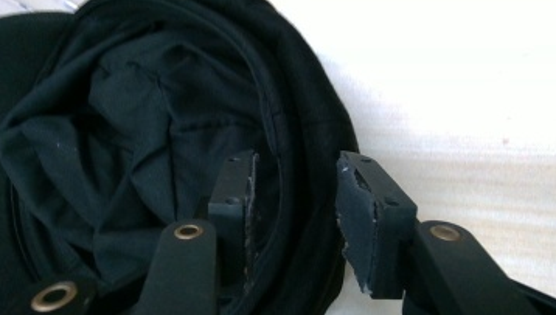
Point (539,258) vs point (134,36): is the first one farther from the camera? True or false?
false
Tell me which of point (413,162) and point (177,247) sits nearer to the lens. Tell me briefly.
Between point (413,162) and point (177,247), the one closer to the camera is point (177,247).
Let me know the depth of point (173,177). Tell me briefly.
The estimated depth of point (173,177) from the camera is 6.4 in.
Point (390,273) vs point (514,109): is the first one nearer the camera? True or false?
true
